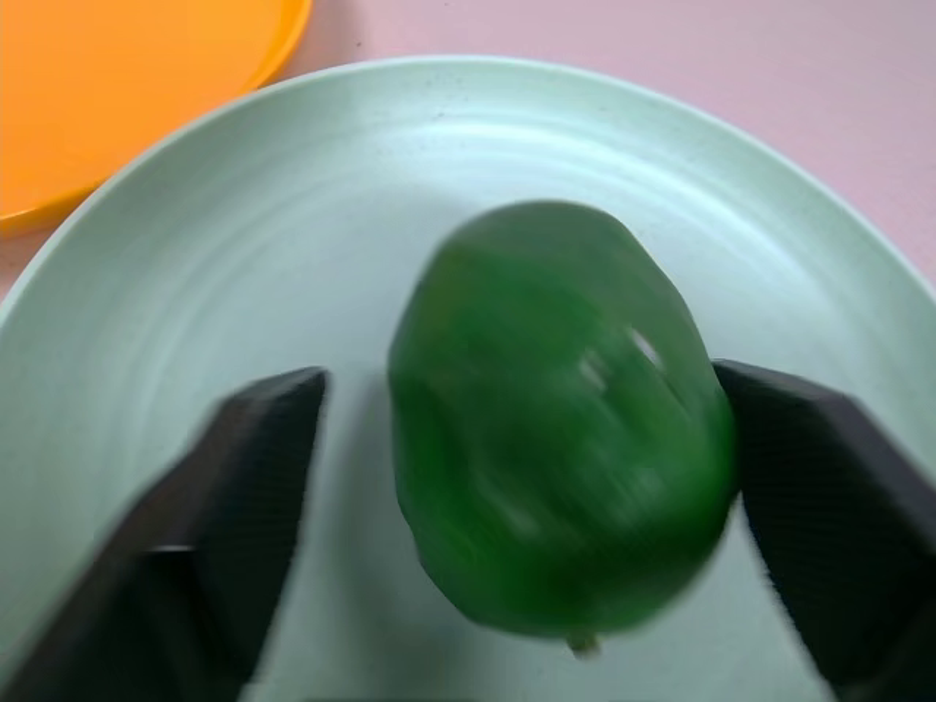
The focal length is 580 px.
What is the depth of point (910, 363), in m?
0.135
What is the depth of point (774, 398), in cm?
8.2
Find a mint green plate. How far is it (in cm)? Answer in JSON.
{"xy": [192, 263], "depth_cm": 12.5}
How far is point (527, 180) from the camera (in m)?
0.154
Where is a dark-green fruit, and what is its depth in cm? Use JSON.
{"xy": [563, 423], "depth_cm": 7.2}
